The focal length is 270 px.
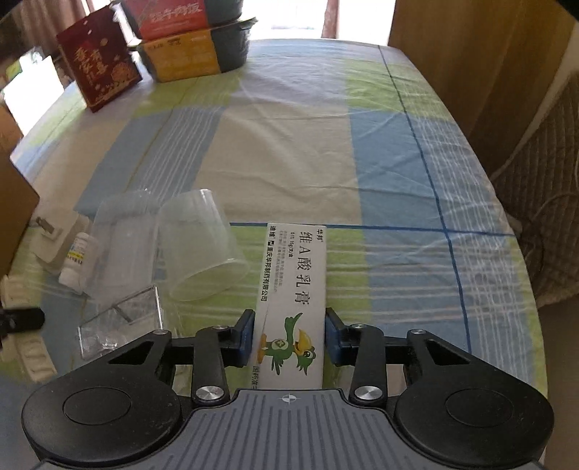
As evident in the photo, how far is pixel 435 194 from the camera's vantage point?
22.1cm

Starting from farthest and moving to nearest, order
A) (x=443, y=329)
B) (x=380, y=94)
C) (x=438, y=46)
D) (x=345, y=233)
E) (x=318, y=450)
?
1. (x=438, y=46)
2. (x=380, y=94)
3. (x=345, y=233)
4. (x=443, y=329)
5. (x=318, y=450)

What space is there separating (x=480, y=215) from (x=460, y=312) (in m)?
0.105

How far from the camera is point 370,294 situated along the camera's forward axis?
0.179 m

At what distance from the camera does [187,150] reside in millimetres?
253

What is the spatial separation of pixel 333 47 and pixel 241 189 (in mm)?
387

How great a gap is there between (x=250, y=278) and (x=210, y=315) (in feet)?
0.124

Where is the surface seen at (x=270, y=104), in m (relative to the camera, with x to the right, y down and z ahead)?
(-0.021, -0.174, 0.289)

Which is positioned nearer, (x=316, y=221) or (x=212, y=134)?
(x=316, y=221)

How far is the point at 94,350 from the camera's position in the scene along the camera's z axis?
133 mm

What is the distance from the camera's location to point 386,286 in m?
0.181

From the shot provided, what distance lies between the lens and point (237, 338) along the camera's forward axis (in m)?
0.101

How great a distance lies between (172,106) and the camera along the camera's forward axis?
0.985 feet

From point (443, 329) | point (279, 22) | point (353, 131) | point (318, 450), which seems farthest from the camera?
point (279, 22)

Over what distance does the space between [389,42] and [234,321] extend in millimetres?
590

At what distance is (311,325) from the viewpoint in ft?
0.417

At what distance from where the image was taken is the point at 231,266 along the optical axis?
17.7 centimetres

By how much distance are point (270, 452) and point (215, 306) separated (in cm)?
14.4

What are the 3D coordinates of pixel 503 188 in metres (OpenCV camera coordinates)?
(0.610, -0.177, 0.571)

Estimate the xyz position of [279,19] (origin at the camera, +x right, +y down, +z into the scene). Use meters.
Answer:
(-0.055, -1.600, 1.360)

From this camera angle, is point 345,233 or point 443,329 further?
point 345,233

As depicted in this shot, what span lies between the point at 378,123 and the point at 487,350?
0.252 m

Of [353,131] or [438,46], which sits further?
[438,46]
